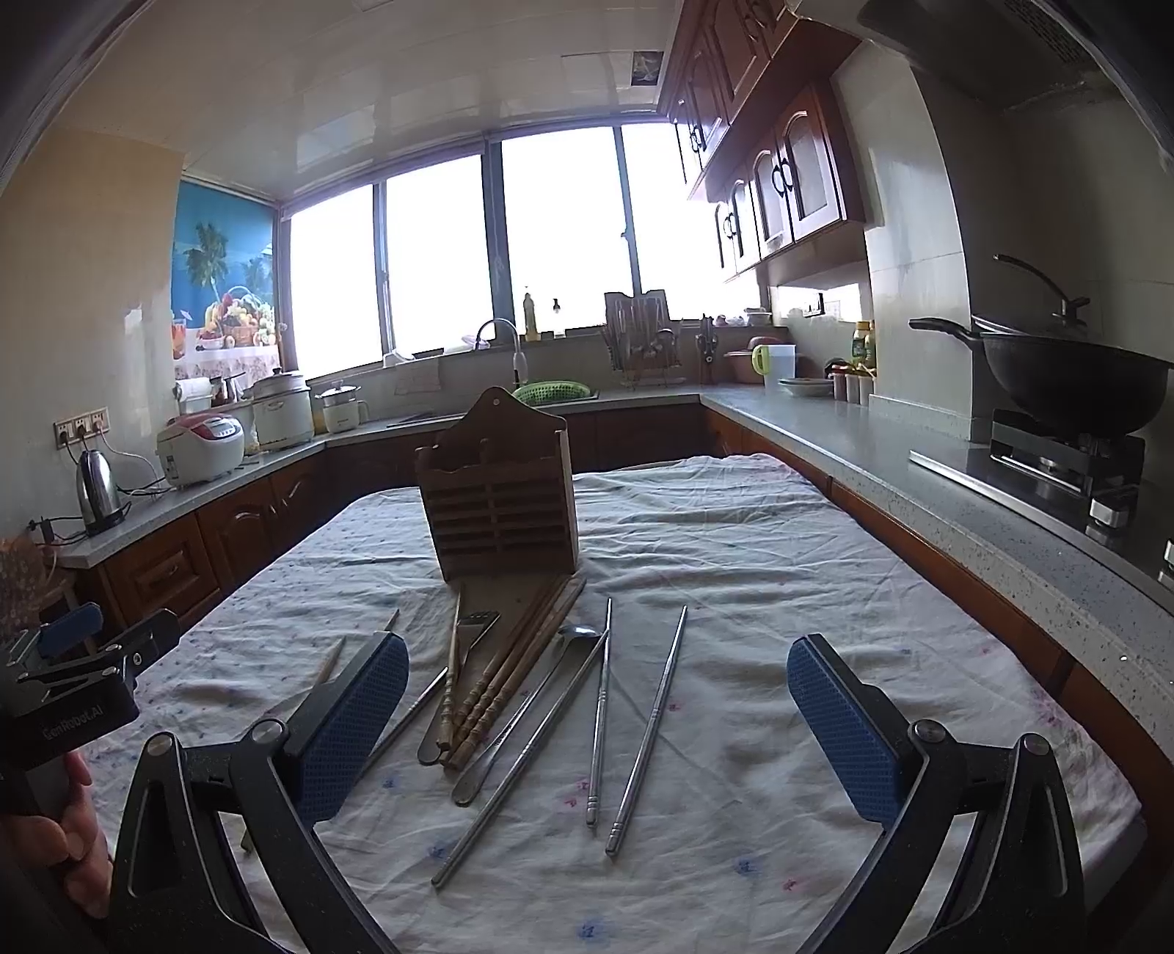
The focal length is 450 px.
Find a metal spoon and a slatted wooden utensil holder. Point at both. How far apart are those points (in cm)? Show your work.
Metal spoon: at (475, 776), depth: about 20.8 cm
Slatted wooden utensil holder: at (495, 478), depth: about 41.4 cm
Difference in the image plane: about 17.4 cm
Depth difference = 41.4 - 20.8 = 20.6 cm
Straight-line distance = sqrt(difference in the image plane^2 + depth difference^2) = sqrt(17.4^2 + 20.6^2) = 27.0 cm
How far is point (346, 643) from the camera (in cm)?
33.9
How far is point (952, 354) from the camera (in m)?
0.583
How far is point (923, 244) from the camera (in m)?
0.577
